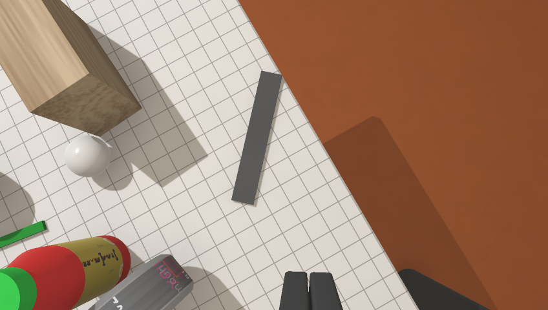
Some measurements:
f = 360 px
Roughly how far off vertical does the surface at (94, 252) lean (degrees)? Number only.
0
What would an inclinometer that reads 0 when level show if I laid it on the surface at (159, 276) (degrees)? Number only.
61
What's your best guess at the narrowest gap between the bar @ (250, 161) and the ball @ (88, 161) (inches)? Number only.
4.2
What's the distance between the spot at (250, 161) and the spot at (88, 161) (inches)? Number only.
5.1
